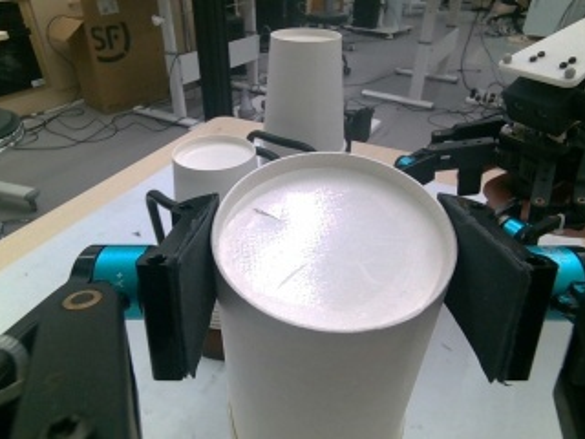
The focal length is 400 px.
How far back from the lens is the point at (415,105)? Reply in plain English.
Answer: From where the picture was taken, the point at (415,105) is about 263.8 cm away.
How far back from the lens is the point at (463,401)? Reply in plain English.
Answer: From where the picture was taken, the point at (463,401) is about 27.2 cm away.
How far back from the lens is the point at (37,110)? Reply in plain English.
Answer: From where the picture was taken, the point at (37,110) is about 239.0 cm away.
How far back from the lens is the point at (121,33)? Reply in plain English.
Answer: From where the picture was taken, the point at (121,33) is about 228.0 cm away.
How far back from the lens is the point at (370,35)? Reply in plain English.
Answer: From where the picture was taken, the point at (370,35) is about 451.6 cm away.
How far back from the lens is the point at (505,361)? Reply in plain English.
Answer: From where the picture was taken, the point at (505,361) is about 7.8 cm away.
